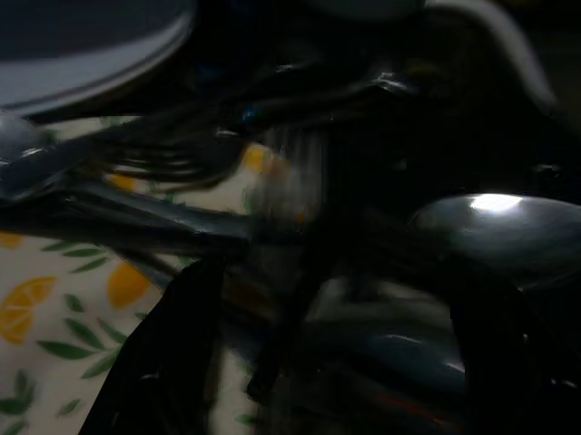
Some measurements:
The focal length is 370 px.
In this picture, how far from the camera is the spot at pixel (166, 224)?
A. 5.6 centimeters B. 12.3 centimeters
B
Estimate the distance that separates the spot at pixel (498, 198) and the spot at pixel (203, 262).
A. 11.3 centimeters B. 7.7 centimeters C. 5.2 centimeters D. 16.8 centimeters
A
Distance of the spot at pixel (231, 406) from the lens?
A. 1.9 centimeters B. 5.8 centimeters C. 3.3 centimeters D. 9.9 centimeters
D
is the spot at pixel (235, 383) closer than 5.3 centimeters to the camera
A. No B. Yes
A
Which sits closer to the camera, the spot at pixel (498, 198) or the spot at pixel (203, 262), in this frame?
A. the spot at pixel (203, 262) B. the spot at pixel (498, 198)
A
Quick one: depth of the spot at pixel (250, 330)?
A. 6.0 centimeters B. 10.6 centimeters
B
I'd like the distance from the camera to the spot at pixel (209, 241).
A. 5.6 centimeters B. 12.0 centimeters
B
